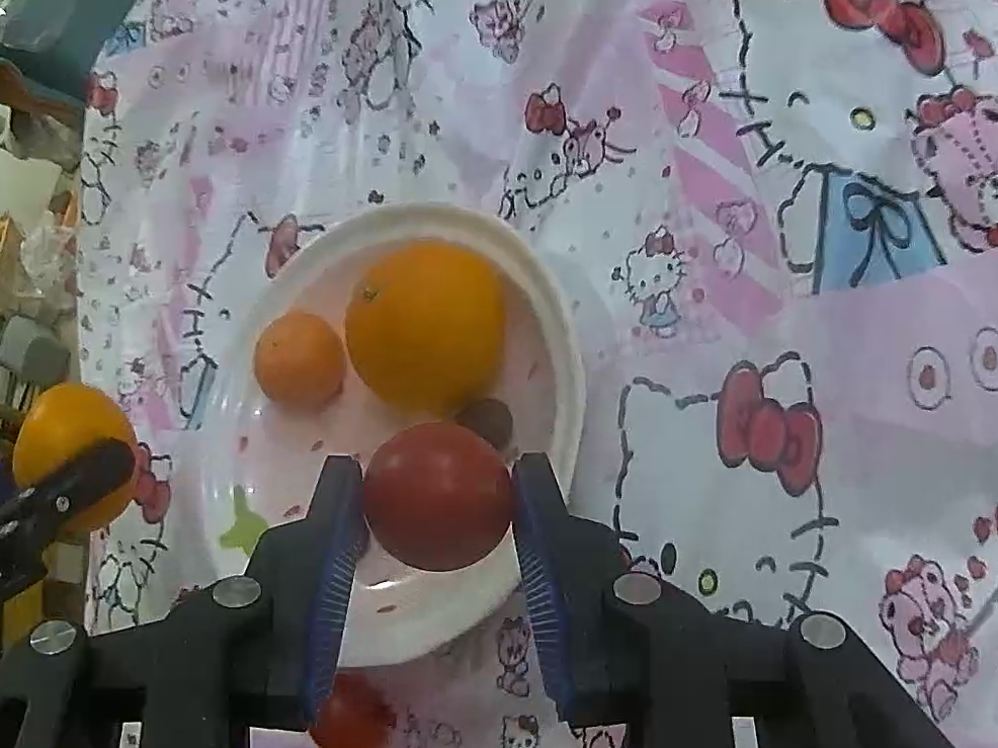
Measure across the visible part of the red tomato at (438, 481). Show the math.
Real size ≈ 3.1 cm
Endpoints: (438, 422), (438, 571)
Size in the image = 571 − 422 = 149 px
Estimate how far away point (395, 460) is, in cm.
12.1
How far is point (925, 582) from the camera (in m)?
0.126
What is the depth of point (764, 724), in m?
0.061
